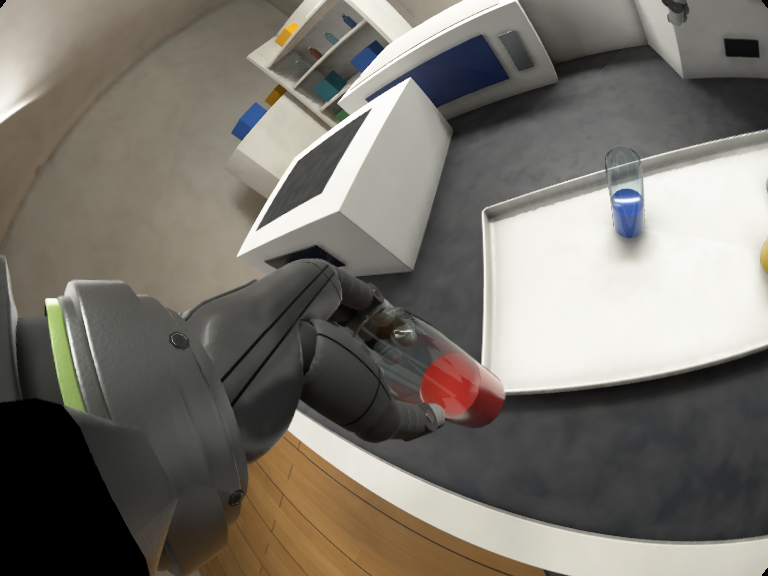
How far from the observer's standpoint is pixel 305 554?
121.5cm

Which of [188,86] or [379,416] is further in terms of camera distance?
[188,86]

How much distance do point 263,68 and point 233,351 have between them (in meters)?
3.272

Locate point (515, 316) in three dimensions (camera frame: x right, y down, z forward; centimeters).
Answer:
(16.4, 3.6, 33.0)

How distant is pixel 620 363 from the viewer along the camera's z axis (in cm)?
21.6

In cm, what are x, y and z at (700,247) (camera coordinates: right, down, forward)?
(36.3, -4.6, 17.9)

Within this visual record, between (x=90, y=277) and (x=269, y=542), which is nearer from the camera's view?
(x=269, y=542)

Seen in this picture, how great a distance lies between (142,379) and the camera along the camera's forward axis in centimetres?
2.8

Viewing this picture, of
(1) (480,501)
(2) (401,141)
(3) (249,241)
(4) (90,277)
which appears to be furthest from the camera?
(4) (90,277)

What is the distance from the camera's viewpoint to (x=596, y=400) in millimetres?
222

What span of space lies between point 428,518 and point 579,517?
0.176m

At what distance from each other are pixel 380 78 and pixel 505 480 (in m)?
0.864

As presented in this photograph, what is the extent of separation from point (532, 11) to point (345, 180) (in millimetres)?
637

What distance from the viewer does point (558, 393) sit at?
0.255 metres

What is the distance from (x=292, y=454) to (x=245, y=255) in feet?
5.441

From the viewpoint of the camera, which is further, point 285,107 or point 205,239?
point 205,239

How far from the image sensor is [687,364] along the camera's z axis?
6.25 inches

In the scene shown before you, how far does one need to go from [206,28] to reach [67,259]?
365.4cm

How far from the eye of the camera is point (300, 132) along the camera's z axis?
262.7 centimetres

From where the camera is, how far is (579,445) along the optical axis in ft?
0.695

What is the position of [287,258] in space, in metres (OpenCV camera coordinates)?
(-0.223, -0.068, 0.633)

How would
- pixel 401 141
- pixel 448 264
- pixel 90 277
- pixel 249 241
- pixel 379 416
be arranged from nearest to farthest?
pixel 379 416 → pixel 448 264 → pixel 401 141 → pixel 249 241 → pixel 90 277

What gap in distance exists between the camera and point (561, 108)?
42.1 cm
